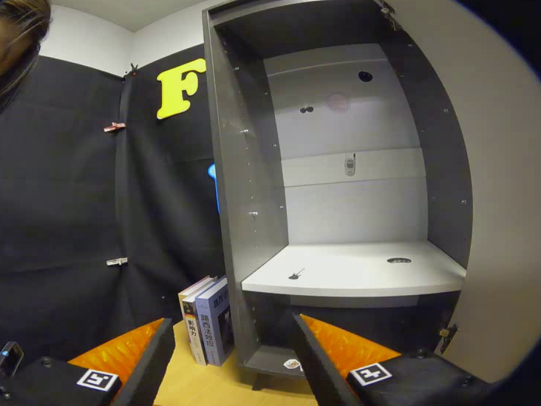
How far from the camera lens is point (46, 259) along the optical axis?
57.0cm

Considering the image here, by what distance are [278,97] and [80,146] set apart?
2.799 feet

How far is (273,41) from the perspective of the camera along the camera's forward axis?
0.482m

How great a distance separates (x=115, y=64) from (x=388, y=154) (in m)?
1.531

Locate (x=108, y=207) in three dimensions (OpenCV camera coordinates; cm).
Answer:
(-70.3, 1.5, 86.5)

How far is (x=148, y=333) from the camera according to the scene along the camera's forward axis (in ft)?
0.345

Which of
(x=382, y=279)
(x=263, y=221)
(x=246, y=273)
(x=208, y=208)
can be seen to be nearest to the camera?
(x=382, y=279)

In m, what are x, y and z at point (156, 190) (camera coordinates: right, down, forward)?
(-0.452, -0.061, 0.869)

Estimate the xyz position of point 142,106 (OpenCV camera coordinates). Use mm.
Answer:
(-597, -550, 946)

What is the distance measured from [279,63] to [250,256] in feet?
1.929

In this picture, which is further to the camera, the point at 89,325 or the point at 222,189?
the point at 89,325

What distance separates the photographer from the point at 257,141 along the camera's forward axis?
18.06 inches

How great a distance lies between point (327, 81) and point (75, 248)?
1094mm

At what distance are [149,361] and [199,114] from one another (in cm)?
94.6

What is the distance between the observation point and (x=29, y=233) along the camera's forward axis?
20.83 inches

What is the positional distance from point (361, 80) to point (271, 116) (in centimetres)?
26.6

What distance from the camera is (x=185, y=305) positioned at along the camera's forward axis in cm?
48.5

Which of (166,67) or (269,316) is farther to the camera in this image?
(166,67)

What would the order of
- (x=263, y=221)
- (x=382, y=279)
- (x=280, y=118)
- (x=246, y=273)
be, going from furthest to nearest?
(x=280, y=118), (x=263, y=221), (x=246, y=273), (x=382, y=279)

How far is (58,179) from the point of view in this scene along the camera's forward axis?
2.172ft

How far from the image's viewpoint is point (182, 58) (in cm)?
89.7

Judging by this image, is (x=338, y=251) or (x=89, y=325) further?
(x=89, y=325)

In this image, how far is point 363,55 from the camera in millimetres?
493
